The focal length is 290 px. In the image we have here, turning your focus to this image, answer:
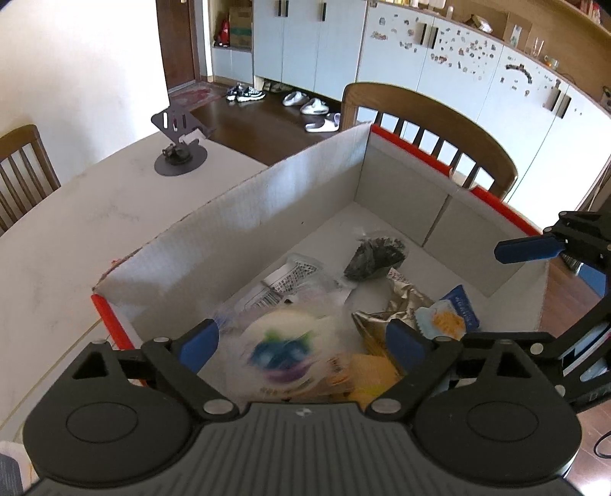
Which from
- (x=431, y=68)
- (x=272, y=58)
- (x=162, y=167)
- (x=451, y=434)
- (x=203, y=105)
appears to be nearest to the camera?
(x=451, y=434)

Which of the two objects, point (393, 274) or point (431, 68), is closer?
point (393, 274)

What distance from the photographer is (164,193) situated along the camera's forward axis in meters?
0.34

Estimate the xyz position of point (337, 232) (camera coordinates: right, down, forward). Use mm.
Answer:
(37, -24, 310)

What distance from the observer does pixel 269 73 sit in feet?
6.66

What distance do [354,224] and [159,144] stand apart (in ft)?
1.13

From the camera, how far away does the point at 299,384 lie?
5.86 inches

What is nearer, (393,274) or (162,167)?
(393,274)

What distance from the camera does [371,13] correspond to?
1225 mm

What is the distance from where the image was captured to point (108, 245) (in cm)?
28.2

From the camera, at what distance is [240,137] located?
1.82 meters

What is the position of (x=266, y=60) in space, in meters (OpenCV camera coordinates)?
(-0.304, -1.597, 1.944)

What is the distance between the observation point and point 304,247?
293 mm

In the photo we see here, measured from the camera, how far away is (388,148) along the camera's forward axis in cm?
26.1

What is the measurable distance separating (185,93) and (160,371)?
2.93m

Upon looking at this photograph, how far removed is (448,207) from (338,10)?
73.14 inches

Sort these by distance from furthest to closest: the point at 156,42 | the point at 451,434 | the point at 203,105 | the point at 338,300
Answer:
the point at 203,105 > the point at 156,42 > the point at 338,300 > the point at 451,434

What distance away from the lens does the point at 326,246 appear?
0.973 feet

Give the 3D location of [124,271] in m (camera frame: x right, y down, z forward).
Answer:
(-0.103, 0.010, 0.142)

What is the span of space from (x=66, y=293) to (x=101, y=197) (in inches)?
6.12

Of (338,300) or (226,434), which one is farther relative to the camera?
(338,300)

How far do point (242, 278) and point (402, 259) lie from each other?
15.0 centimetres
